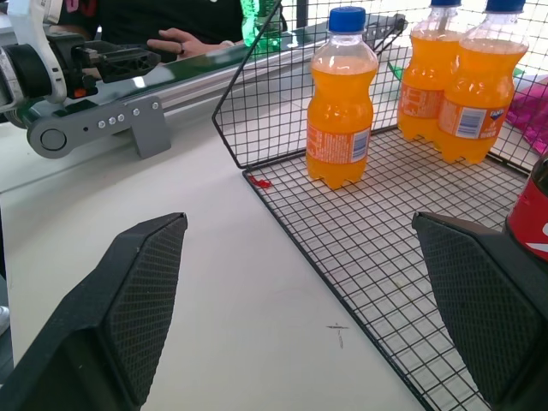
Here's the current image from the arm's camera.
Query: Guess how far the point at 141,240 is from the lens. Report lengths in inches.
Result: 2.9 in
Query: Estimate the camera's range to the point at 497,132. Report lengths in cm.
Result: 34.9 cm
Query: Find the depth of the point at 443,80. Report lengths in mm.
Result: 358 mm
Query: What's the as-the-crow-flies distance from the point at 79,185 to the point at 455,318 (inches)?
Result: 15.7 in
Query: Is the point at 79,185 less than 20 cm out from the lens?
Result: no
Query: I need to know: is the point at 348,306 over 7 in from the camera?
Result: yes
